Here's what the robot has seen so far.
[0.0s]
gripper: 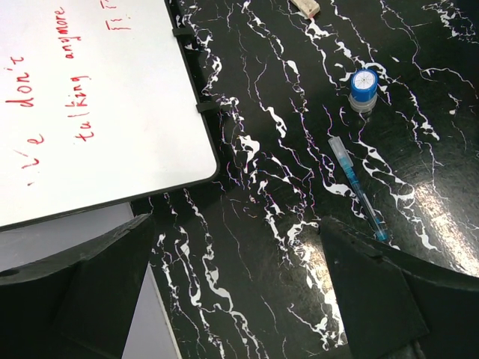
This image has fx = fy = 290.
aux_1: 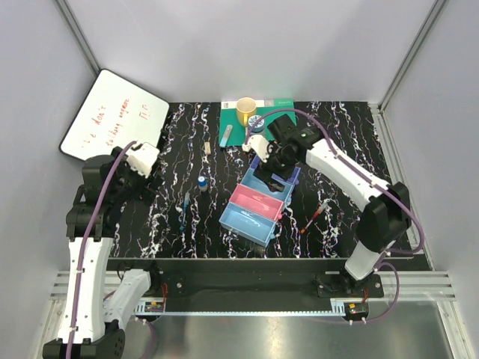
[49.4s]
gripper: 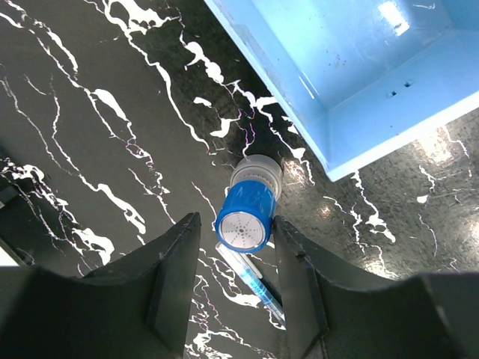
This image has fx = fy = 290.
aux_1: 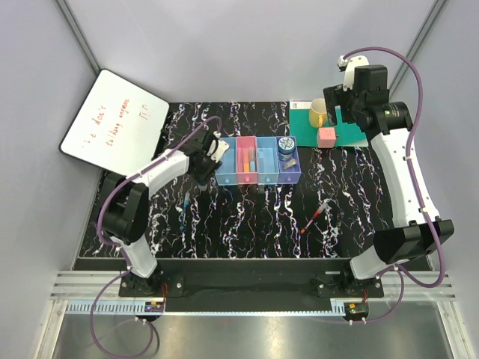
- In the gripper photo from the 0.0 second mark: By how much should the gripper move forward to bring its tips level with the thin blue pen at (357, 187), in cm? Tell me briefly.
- It's 15.1 centimetres.
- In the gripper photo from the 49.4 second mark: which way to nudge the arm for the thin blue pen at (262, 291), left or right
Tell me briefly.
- I'd say right.
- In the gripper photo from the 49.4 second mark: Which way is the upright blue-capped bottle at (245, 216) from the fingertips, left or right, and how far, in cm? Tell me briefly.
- 0.4 centimetres right, more or less.
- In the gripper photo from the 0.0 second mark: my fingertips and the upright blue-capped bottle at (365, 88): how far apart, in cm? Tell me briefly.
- 25.2 centimetres, roughly.
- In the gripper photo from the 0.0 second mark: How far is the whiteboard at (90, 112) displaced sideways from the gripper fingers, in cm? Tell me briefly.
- It's 20.7 centimetres left.
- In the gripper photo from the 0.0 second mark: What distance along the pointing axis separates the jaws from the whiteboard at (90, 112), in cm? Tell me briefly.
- Something like 24.8 centimetres.
